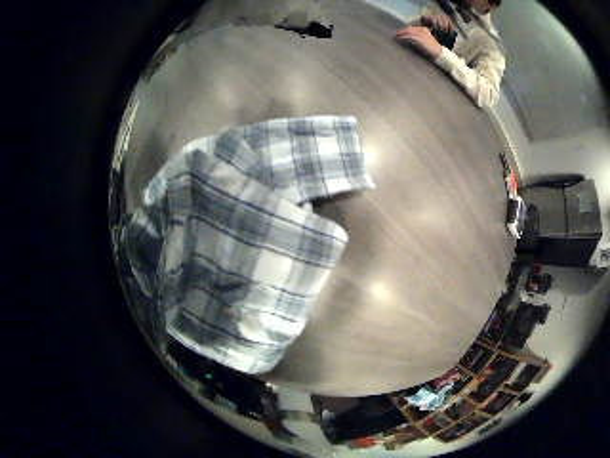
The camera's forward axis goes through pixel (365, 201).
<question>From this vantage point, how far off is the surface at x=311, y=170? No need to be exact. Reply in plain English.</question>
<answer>From the viewpoint of this photo, the surface at x=311, y=170 is 17 centimeters away.</answer>
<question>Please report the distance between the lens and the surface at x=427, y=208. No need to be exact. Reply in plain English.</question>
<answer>The picture puts the surface at x=427, y=208 at a depth of 26 centimeters.</answer>
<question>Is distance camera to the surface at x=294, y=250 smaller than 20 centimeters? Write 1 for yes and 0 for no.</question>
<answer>1</answer>
